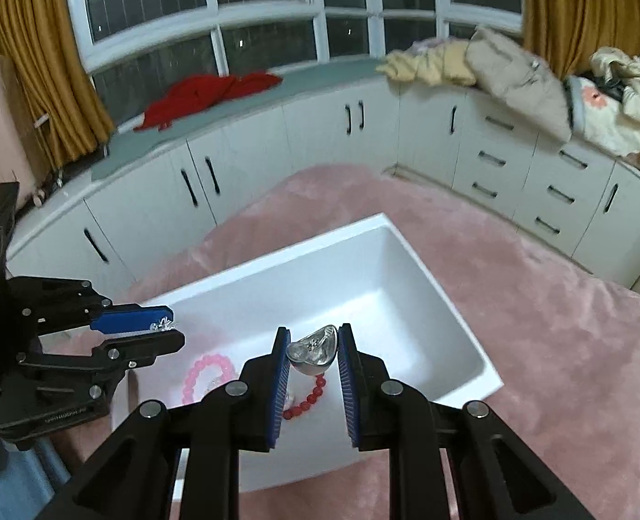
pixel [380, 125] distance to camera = 48.6 inches
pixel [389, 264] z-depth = 11.1 inches
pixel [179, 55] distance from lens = 38.4 inches
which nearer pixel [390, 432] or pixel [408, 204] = pixel [390, 432]
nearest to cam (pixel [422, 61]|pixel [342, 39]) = pixel [422, 61]
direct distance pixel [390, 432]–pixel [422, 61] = 55.2 inches
